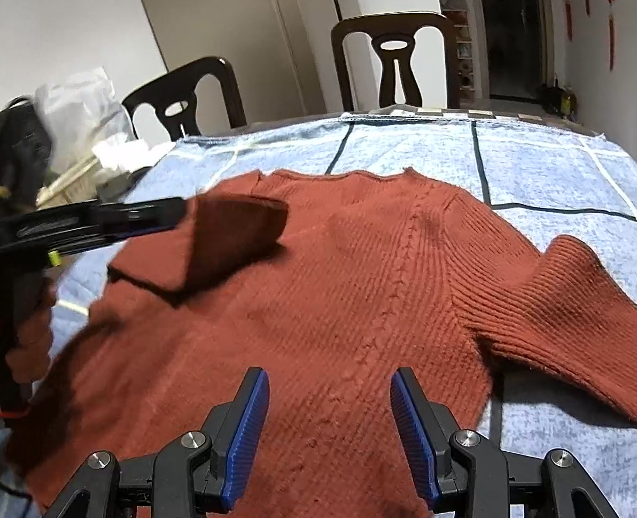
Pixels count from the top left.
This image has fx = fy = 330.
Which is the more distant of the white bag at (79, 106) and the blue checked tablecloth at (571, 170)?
The white bag is the farther one.

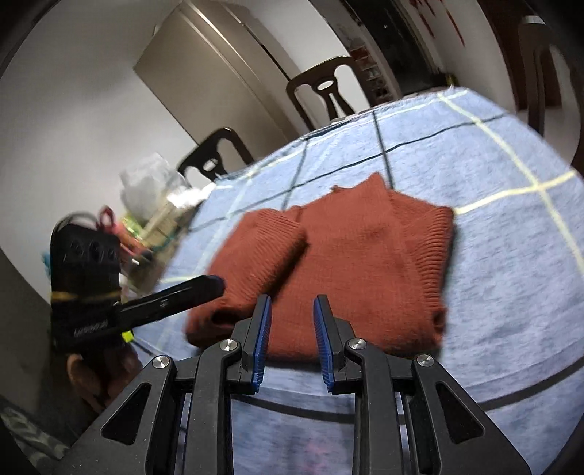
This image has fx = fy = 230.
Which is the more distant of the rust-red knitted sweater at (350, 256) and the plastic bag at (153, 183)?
The plastic bag is the farther one.

